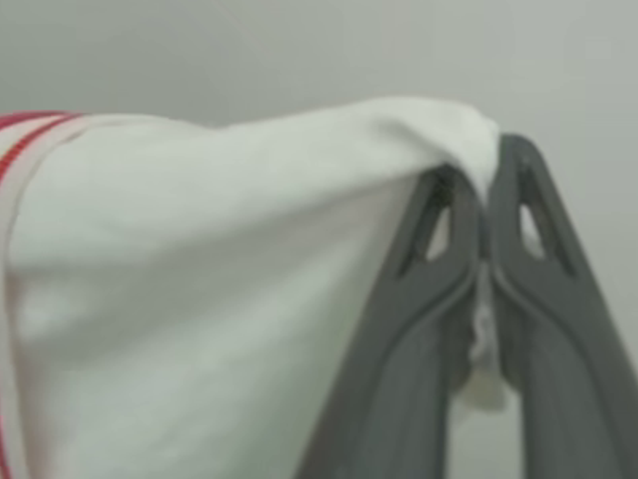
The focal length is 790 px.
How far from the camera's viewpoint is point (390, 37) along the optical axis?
51.5 centimetres

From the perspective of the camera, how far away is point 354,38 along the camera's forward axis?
0.528 m

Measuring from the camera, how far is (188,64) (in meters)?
0.596

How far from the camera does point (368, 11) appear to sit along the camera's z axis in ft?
1.690

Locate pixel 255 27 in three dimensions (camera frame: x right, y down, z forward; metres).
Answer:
(-0.047, -0.153, 0.562)

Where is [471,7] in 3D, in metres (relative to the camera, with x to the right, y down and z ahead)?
(0.096, -0.149, 0.480)

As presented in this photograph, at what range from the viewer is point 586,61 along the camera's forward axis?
458 mm

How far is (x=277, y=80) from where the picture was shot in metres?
0.571

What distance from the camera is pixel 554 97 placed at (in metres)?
0.478

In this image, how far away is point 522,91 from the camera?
1.592 feet

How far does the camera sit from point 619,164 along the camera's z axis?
0.475 m
